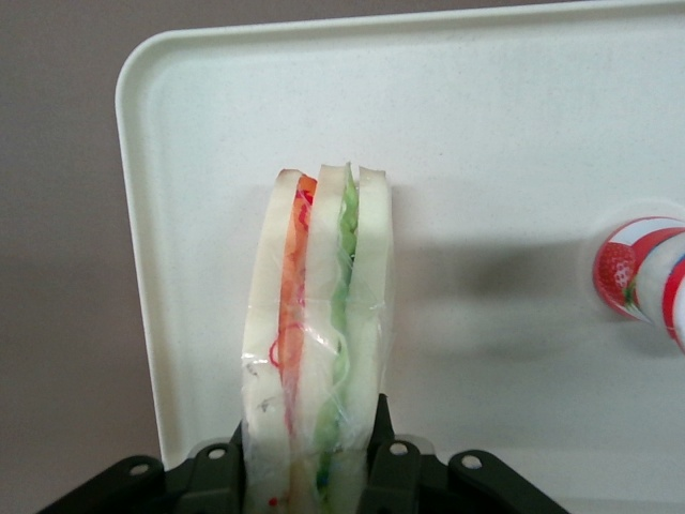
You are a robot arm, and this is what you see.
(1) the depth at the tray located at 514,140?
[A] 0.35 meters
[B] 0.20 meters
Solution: B
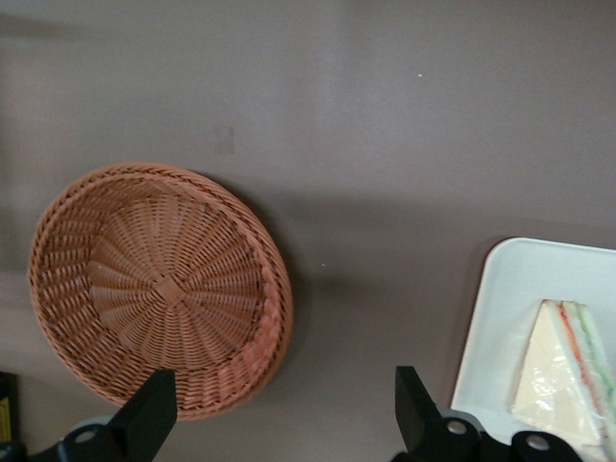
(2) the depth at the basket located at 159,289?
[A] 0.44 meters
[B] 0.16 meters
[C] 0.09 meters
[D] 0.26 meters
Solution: A
